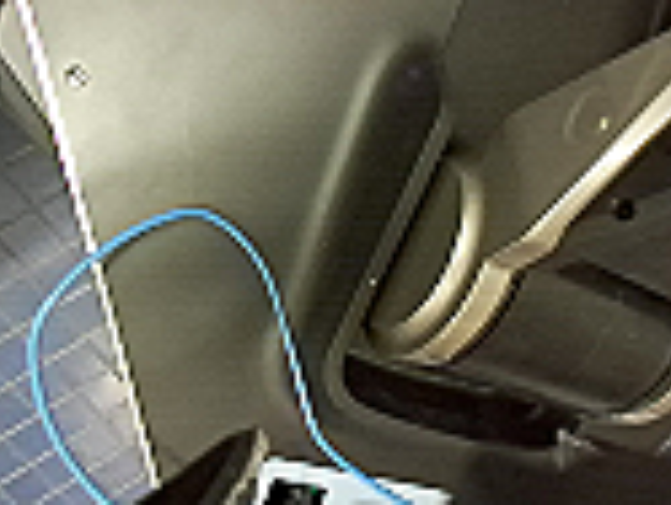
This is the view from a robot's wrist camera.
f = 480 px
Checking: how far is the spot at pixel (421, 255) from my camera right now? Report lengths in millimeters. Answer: about 252 mm
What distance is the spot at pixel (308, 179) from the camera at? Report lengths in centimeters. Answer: about 28.3 cm
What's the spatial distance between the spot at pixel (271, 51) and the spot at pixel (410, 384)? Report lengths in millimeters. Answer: about 247 mm
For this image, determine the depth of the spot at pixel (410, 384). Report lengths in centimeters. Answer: about 36.0 cm
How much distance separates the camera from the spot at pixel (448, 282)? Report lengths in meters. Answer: about 0.229 m
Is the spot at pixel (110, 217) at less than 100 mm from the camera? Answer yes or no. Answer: no
